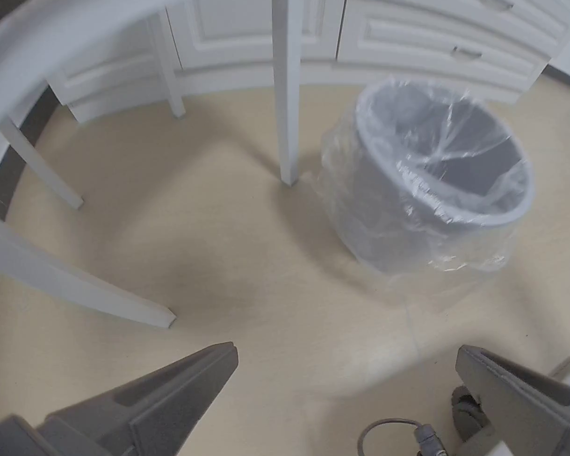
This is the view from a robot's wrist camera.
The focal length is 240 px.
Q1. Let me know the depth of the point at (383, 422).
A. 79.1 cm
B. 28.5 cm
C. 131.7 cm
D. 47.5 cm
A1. B

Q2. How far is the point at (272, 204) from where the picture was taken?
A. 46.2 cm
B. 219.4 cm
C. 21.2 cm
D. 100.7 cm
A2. A

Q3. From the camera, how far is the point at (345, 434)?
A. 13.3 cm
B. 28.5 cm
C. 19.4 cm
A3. B

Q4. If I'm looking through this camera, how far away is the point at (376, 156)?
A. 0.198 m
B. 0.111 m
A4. A

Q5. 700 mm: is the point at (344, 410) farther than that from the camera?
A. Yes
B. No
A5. B

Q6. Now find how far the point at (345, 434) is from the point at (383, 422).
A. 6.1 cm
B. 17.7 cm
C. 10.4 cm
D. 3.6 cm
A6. A

